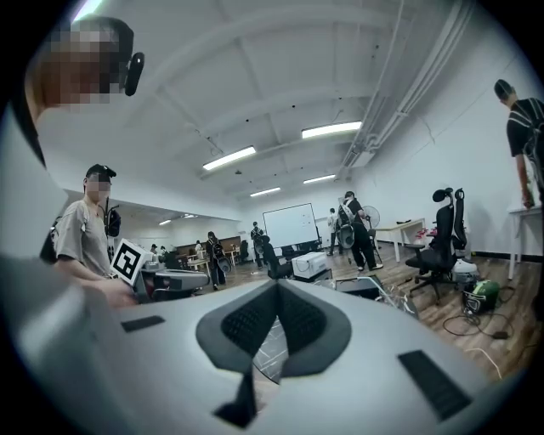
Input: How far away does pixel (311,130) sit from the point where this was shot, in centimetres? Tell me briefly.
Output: Along the camera's viewing axis, pixel (311,130) is 211.7 centimetres out.
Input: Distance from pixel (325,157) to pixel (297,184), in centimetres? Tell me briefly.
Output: The segment joining pixel (297,184) and pixel (325,157) has a length of 155.7 centimetres.
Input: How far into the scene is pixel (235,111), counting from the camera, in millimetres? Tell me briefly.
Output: Measured from the camera, pixel (235,111) is 2229 millimetres away.
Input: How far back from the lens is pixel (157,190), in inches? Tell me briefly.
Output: The camera is separated from pixel (157,190) by 97.2 inches.
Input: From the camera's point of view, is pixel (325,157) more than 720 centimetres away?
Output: No
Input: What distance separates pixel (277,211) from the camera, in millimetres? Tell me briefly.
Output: From the viewpoint of this photo, pixel (277,211) is 3144 millimetres away.
